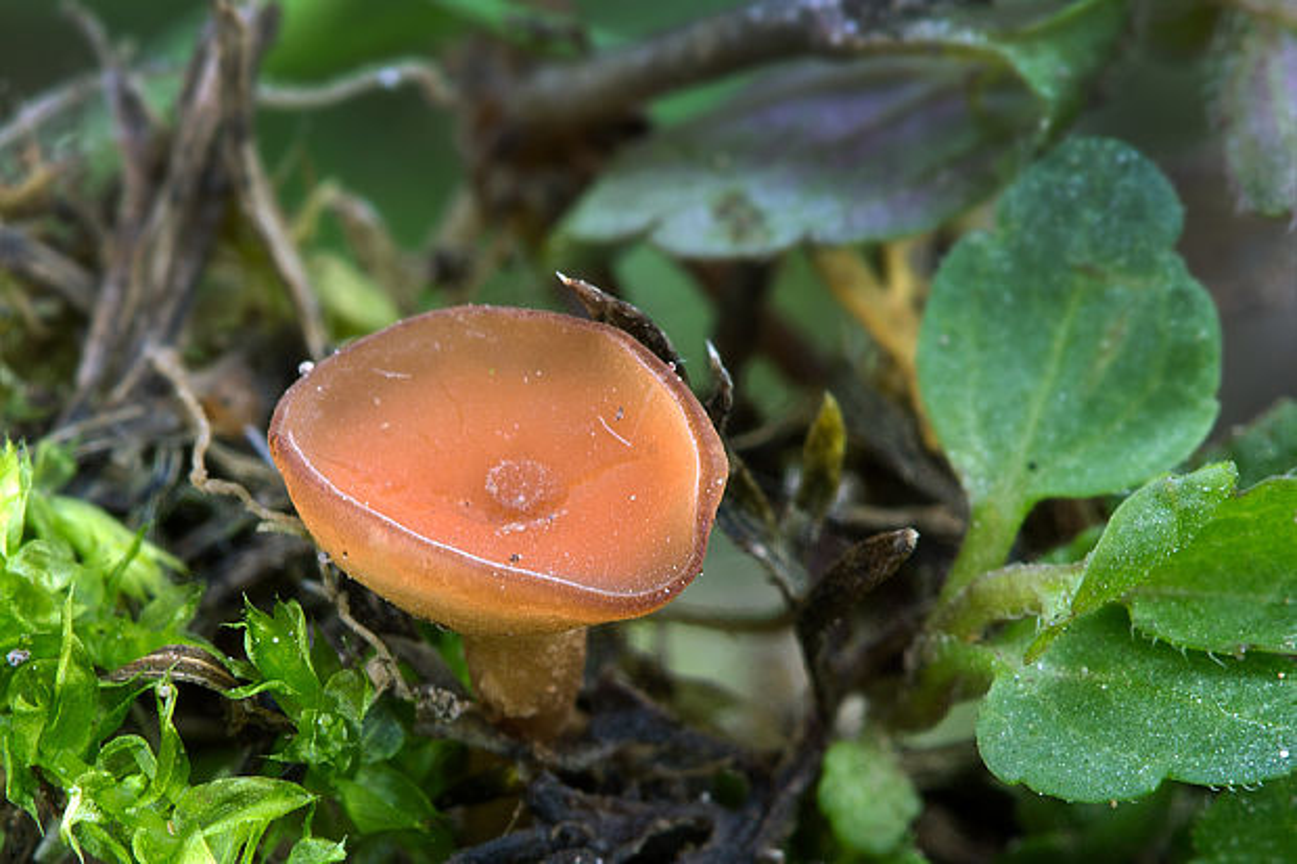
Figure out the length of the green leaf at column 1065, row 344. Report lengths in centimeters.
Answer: 1.5 centimetres
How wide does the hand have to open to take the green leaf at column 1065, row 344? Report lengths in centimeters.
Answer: 0.9 centimetres
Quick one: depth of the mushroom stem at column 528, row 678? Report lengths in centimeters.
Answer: 5.4 centimetres
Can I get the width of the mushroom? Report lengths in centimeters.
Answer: 1.2 centimetres
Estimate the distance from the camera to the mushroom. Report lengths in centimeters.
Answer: 5.3 centimetres
